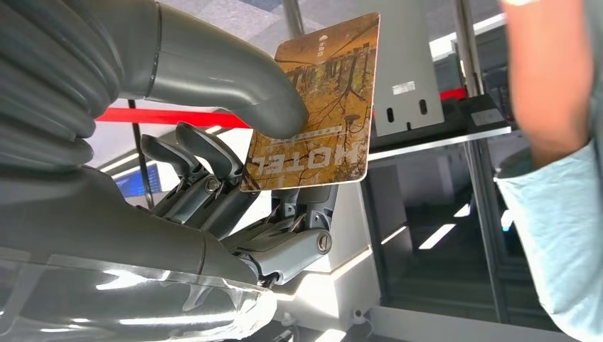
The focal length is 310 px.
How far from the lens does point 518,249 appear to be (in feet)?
10.408

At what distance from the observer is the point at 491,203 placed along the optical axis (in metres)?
3.002

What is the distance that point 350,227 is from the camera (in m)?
3.364

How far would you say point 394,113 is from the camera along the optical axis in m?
0.965

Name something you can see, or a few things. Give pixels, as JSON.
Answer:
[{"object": "room key", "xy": [316, 107]}]

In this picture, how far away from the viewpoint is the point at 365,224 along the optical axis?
11.856 feet

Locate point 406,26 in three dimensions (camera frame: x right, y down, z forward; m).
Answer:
(0.334, -0.470, 0.961)

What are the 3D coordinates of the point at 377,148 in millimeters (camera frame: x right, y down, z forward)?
(246, -84, 976)

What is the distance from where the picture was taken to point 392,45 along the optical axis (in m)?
0.977

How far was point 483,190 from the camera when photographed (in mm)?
2980

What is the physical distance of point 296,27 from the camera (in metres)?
1.397
